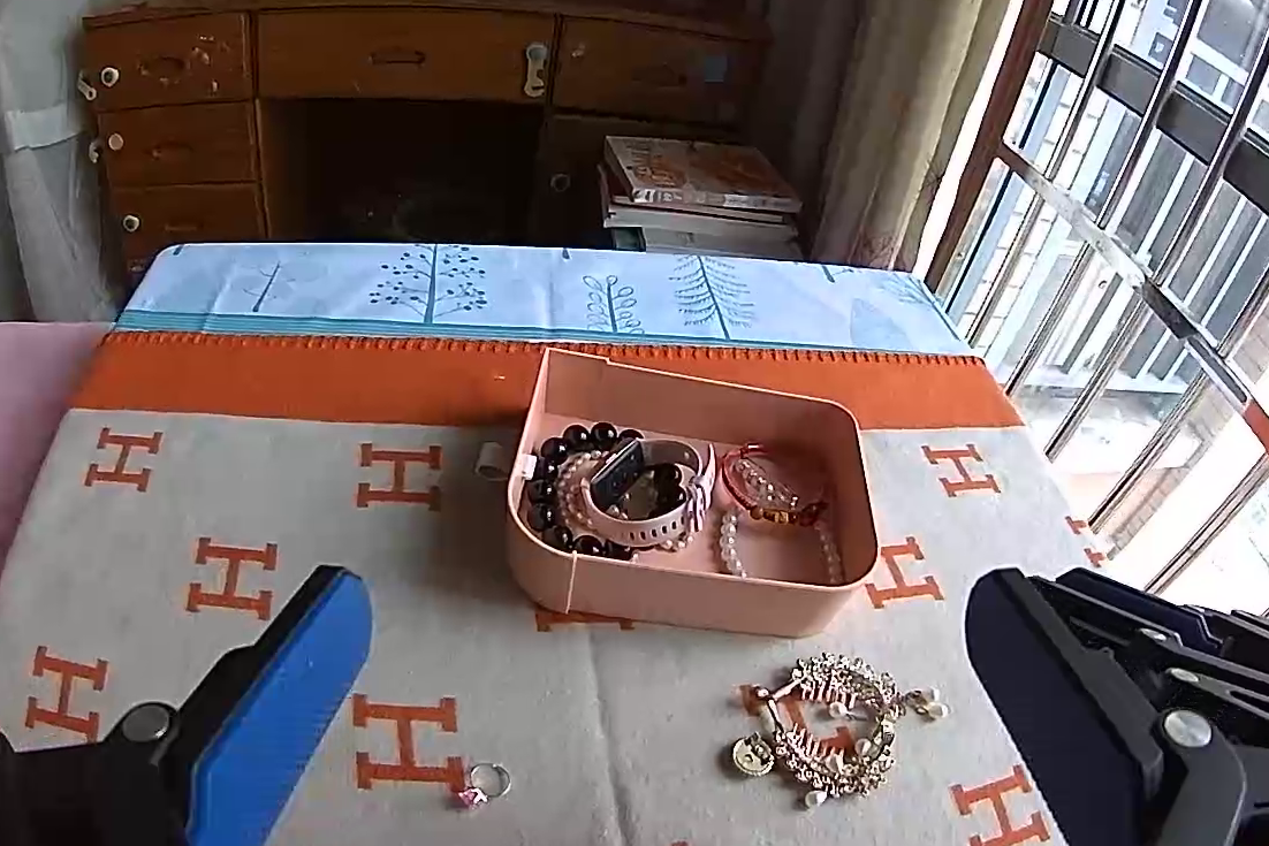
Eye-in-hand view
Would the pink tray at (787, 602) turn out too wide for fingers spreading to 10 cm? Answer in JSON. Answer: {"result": true}
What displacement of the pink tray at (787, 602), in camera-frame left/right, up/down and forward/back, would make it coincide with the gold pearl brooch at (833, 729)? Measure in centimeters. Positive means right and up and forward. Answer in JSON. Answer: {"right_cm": 2.2, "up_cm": -6.0, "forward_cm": -1.3}
